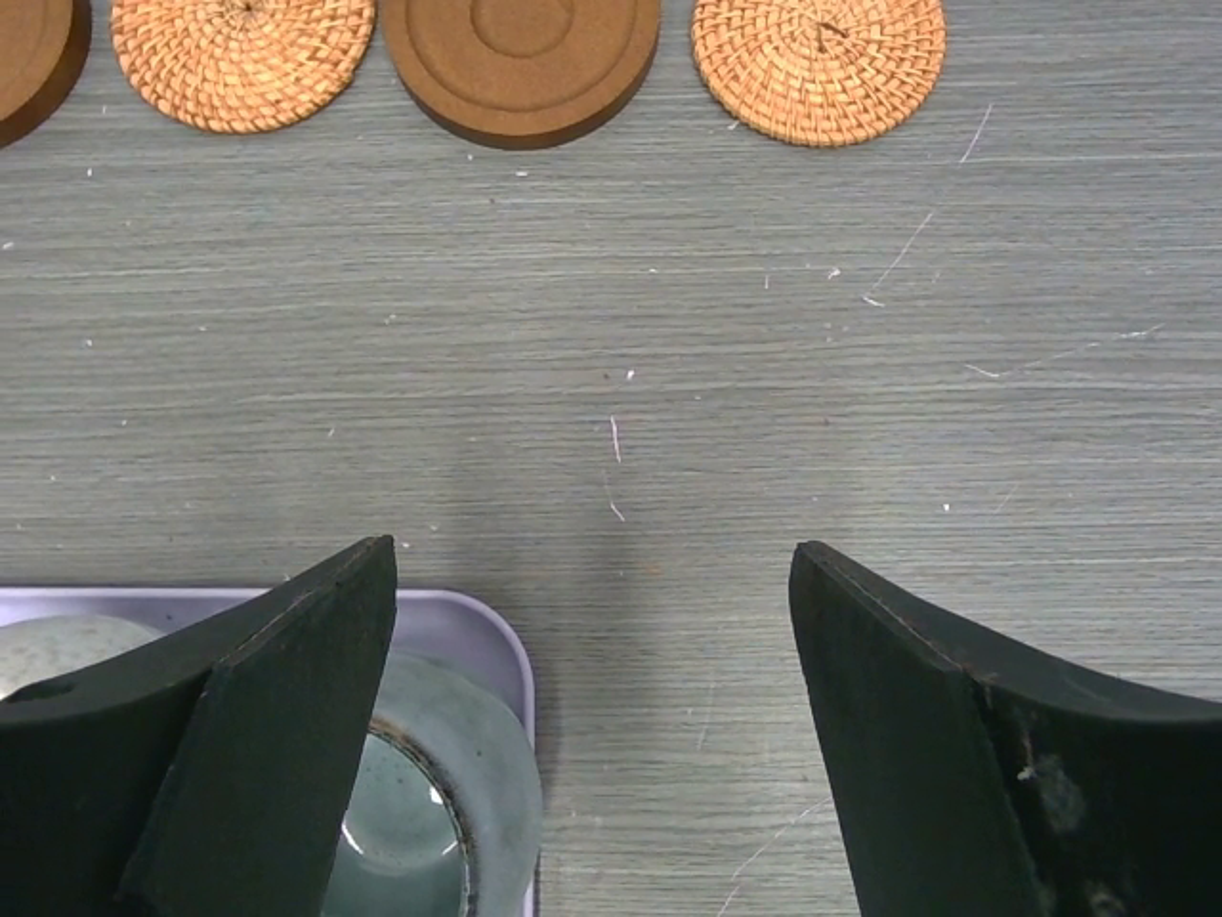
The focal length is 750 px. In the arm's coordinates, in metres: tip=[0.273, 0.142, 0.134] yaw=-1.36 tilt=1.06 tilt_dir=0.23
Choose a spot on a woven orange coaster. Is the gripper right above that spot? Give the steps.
Woven orange coaster: pixel (812, 71)
Going straight down, the gripper lands at: (607, 579)
Gap right in the picture ≈ 0.079 m
Gap up in the picture ≈ 0.194 m
Picture right, in the arm's axes = (cos(yaw), sin(yaw)) = (cos(-1.36), sin(-1.36)) = (0.209, -0.978)
Picture up, in the arm's axes = (-sin(yaw), cos(yaw)) = (0.978, 0.209)
Move = gap right × picture right + gap up × picture up = 0.079 × (0.209, -0.978) + 0.194 × (0.978, 0.209) = (0.206, -0.037) m
New position = tip + move = (0.273, 0.142) + (0.206, -0.037) = (0.479, 0.105) m
Distance to move = √(0.206² + (-0.037)²) = 0.209 m
Lined up (within 0.02 m)? 0.209 ≥ 0.02, so no
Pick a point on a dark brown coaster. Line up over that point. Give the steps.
Dark brown coaster: pixel (520, 75)
Going straight down, the gripper lands at: (607, 579)
Gap right in the picture ≈ -0.034 m
Gap up in the picture ≈ 0.191 m
Picture right, in the arm's axes = (cos(yaw), sin(yaw)) = (cos(-1.36), sin(-1.36)) = (0.209, -0.978)
Picture up, in the arm's axes = (-sin(yaw), cos(yaw)) = (0.978, 0.209)
Move = gap right × picture right + gap up × picture up = -0.034 × (0.209, -0.978) + 0.191 × (0.978, 0.209) = (0.180, 0.073) m
New position = tip + move = (0.273, 0.142) + (0.180, 0.073) = (0.453, 0.215) m
Distance to move = √(0.180² + 0.073²) = 0.194 m
Lined up before moving (within 0.02 m)? 0.194 ≥ 0.02, so no
